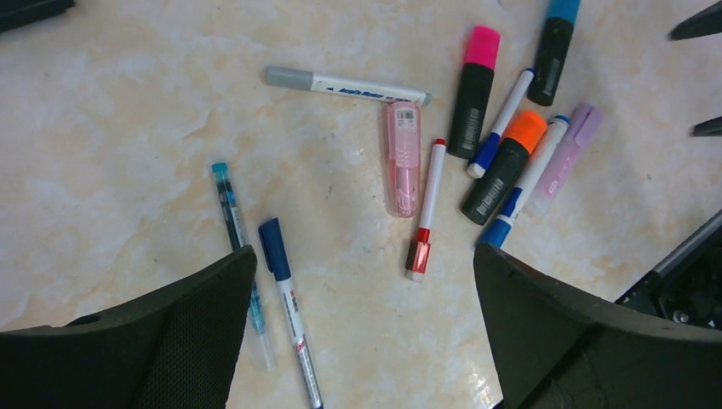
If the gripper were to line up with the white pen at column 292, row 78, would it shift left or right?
It's left for the white pen at column 292, row 78.
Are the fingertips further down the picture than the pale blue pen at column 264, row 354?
No.
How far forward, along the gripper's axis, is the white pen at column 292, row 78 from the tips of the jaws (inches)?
5.7 in more.
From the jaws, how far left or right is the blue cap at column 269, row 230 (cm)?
Maybe 6.5 cm left.
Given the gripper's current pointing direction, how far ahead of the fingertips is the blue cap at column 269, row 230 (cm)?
6.2 cm ahead.
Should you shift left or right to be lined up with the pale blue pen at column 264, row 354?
Left, that's it.
